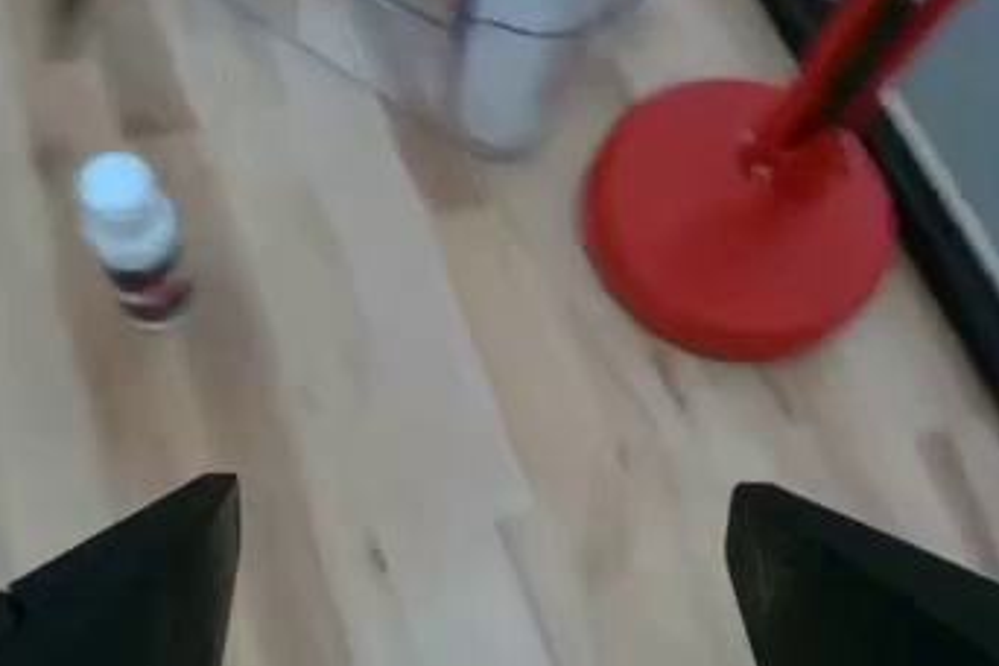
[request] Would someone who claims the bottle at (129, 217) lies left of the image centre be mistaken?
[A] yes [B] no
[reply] B
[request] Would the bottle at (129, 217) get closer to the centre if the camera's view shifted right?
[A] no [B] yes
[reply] A
